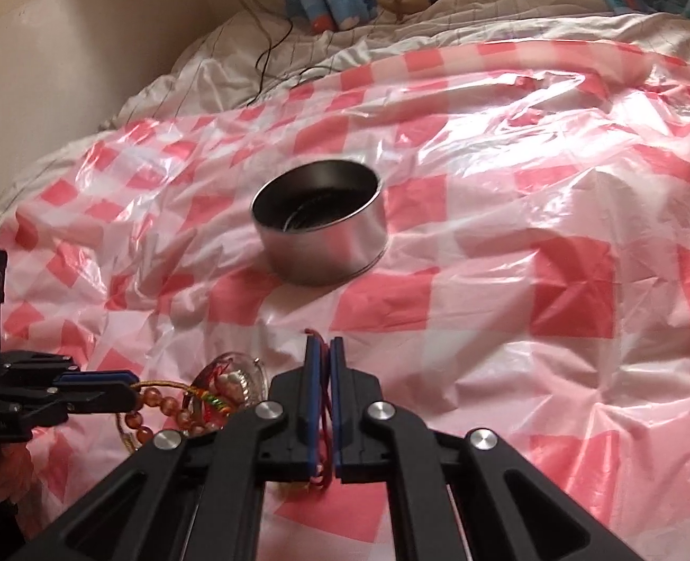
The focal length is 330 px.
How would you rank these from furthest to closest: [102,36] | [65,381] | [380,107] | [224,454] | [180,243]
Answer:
[102,36] → [380,107] → [180,243] → [65,381] → [224,454]

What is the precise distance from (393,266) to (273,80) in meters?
0.656

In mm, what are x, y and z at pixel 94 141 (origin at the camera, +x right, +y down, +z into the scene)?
(-461, -256, 430)

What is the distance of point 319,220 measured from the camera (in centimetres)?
26.5

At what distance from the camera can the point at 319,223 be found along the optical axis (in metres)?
0.264

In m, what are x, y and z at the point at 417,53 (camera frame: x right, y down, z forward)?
(0.115, -0.339, 0.394)

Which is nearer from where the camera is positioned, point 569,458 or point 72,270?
point 569,458

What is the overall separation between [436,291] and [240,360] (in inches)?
5.04

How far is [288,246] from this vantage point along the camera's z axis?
0.211m

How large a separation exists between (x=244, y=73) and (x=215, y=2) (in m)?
0.551

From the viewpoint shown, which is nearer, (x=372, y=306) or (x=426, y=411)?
(x=426, y=411)

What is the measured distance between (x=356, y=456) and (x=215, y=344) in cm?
17.5

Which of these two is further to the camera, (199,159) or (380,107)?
(199,159)

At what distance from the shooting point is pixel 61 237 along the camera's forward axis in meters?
0.315

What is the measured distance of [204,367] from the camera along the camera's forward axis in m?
0.213

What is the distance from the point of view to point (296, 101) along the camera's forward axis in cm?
48.6

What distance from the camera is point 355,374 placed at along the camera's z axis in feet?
0.324

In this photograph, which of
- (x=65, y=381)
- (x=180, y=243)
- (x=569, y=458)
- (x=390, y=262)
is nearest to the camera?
(x=569, y=458)

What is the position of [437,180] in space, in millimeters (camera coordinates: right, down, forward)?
(78, -82, 254)

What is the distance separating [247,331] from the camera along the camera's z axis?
0.208 m

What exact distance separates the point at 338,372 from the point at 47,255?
44.7 centimetres

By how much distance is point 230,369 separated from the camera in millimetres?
196

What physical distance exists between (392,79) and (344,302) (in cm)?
38.6
